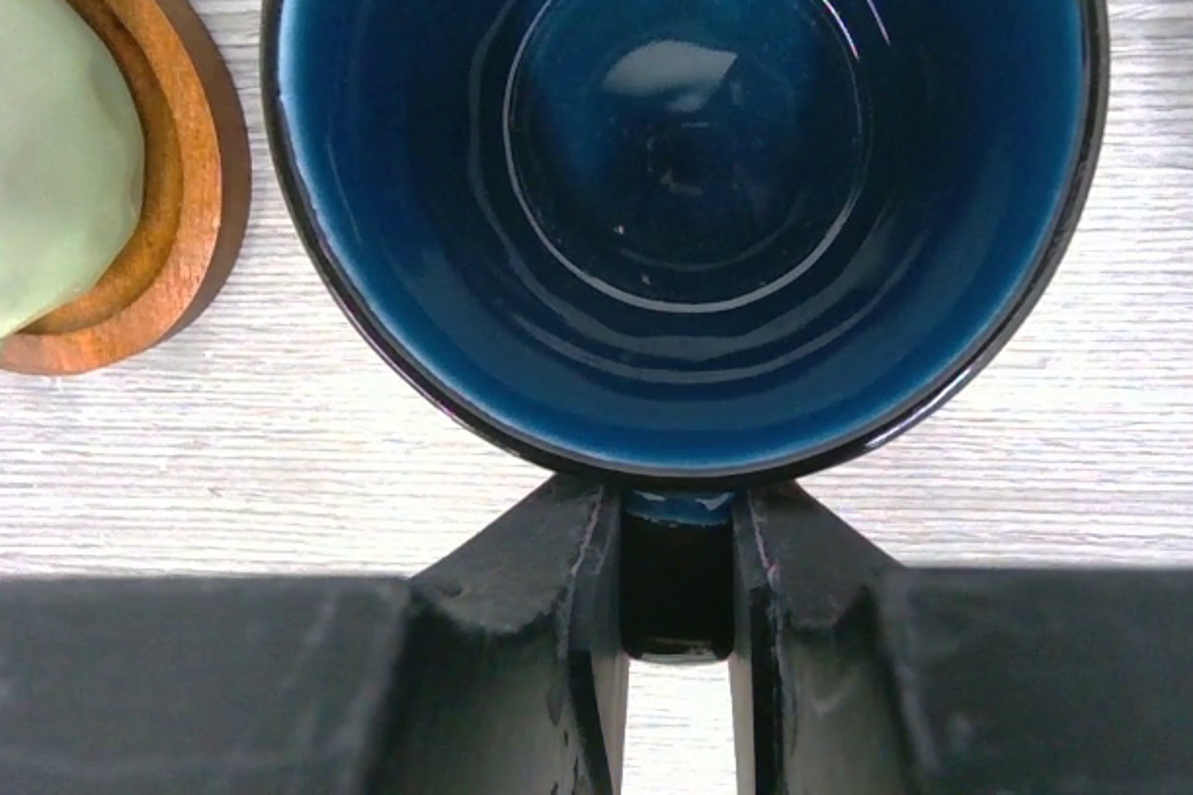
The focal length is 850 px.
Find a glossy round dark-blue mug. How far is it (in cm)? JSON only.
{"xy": [686, 92], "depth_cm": 14.7}
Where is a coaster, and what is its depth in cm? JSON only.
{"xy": [151, 295], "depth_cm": 19.5}
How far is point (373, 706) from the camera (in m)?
0.038
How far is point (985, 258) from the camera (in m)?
0.107
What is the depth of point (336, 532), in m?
0.224
